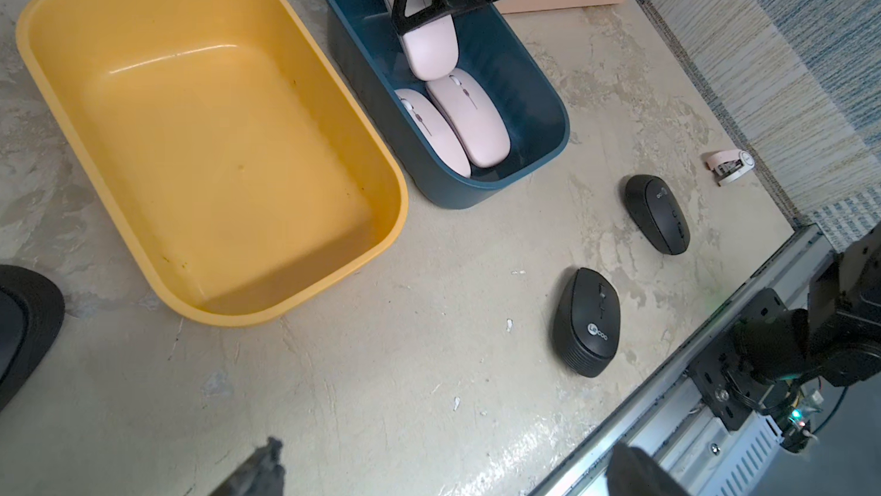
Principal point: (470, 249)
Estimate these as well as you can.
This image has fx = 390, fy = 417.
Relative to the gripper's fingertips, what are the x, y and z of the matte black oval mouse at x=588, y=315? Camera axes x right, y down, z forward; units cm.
(11.7, 1.0, 25.5)

